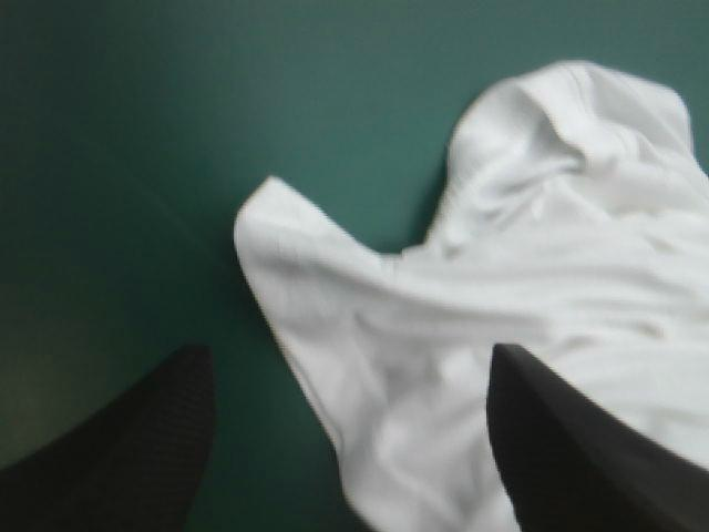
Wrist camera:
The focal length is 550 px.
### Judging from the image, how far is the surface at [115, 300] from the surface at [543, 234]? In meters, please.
Roughly 0.172 m.

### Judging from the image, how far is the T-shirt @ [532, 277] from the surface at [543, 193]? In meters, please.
Roughly 0.036 m.

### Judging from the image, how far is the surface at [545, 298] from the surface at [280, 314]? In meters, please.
Roughly 0.107 m.

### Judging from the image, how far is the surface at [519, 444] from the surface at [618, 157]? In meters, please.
Roughly 0.170 m.

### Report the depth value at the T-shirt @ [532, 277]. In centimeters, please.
22.6 cm, roughly.

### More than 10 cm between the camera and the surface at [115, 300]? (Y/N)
Y

